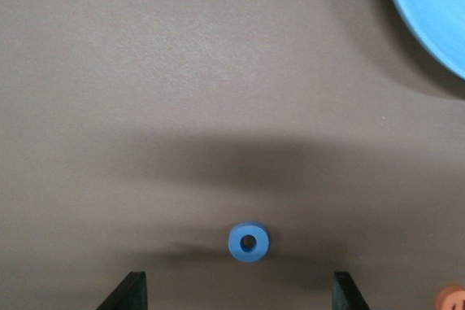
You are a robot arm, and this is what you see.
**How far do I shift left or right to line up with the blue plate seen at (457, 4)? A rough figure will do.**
For the blue plate: 13 centimetres to the right.

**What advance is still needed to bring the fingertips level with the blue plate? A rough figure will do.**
Around 3 centimetres to go.

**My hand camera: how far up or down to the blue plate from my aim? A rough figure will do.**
Shift 15 centimetres up to line up.

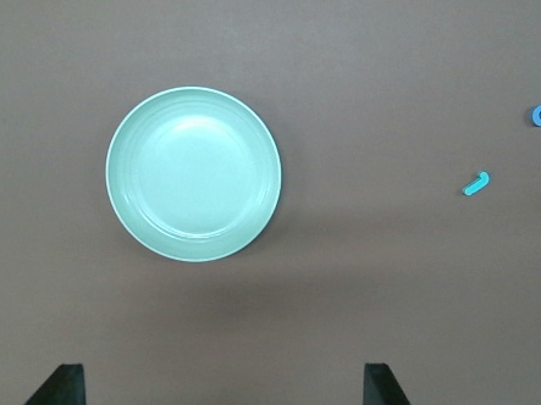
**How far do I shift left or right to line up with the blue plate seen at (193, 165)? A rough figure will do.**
For the blue plate seen at (193, 165): 6 centimetres to the left.

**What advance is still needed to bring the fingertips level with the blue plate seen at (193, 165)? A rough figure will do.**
Around 39 centimetres to go.

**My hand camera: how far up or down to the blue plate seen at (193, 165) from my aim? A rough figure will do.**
Shift 6 centimetres up to line up.

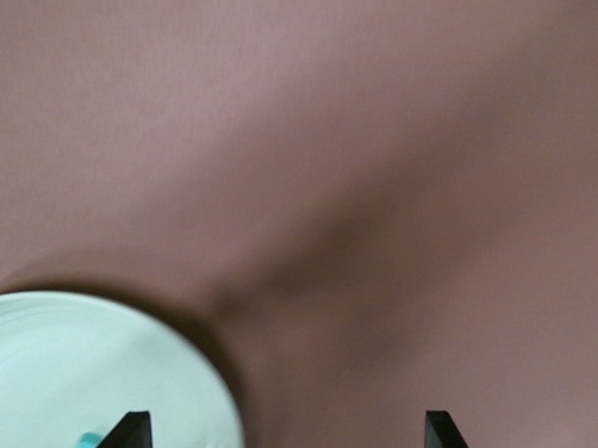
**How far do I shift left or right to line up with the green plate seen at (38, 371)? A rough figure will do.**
For the green plate: 15 centimetres to the left.

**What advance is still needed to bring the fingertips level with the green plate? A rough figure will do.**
Around 9 centimetres to go.

